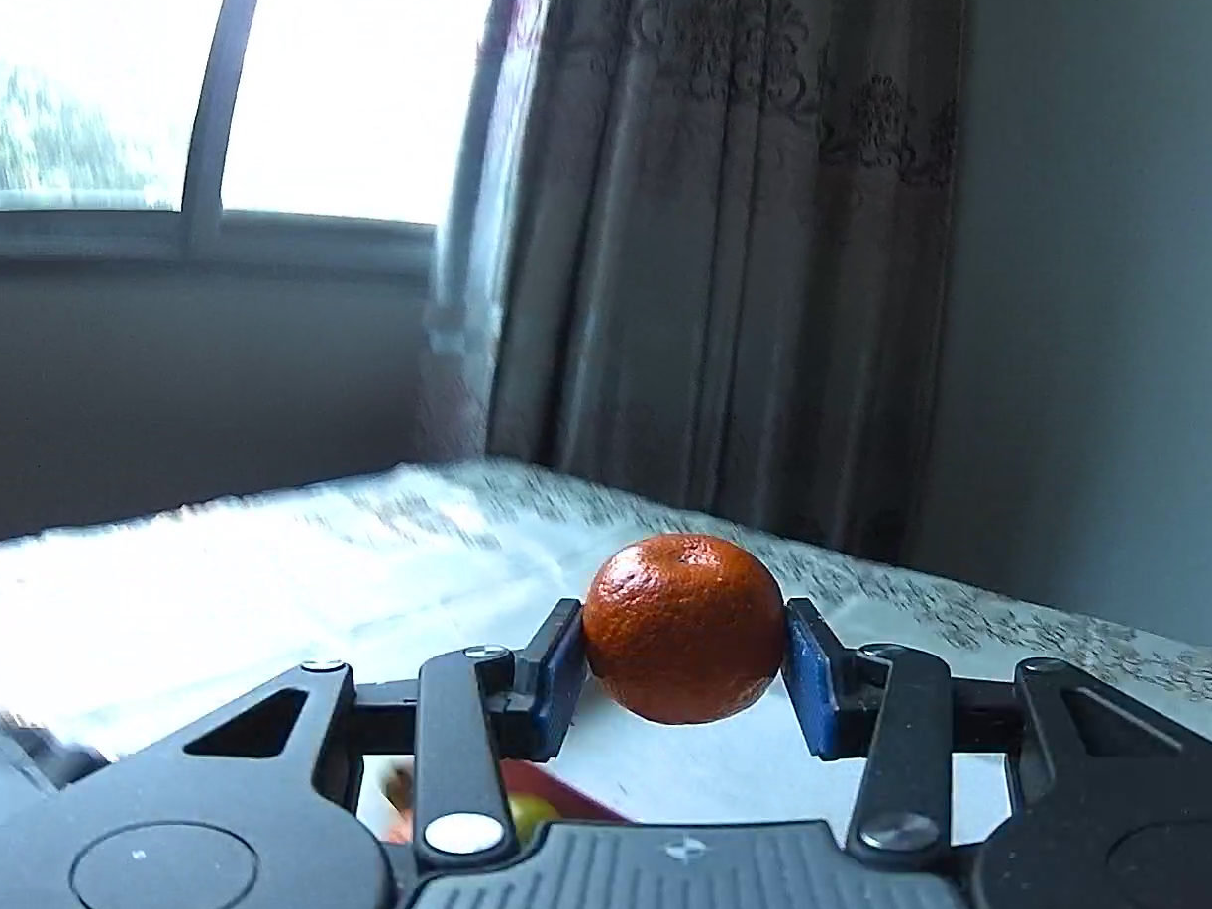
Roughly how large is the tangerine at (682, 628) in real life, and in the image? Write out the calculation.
Actual span ~ 3.4 cm
Endpoints: (583, 628), (784, 628)
Apparent span = 784 - 583 = 201 px
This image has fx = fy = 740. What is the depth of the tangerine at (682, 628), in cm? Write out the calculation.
Depth = focal length * actual span / apparent span = 740 * 3.4 / 201 = 12.5 cm
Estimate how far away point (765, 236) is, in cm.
106.9
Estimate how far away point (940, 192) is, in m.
1.317
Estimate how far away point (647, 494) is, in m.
1.053
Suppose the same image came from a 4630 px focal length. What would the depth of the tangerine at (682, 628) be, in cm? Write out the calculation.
Depth = focal length * actual span / apparent span = 4630 * 3.4 / 201 = 78.3 cm
